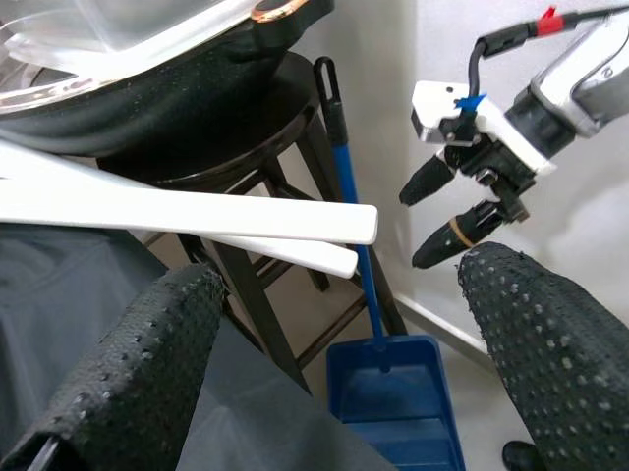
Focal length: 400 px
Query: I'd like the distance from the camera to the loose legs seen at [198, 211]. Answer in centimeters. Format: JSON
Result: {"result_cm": 31.1}
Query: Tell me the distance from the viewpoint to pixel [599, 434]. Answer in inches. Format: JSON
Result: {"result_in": 2.4}
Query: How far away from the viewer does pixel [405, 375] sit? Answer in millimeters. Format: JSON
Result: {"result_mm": 891}
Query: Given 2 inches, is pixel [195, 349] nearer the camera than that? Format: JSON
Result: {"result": false}
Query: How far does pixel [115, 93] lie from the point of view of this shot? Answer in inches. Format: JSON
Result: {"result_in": 11.9}
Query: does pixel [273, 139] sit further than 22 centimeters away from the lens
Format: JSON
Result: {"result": true}
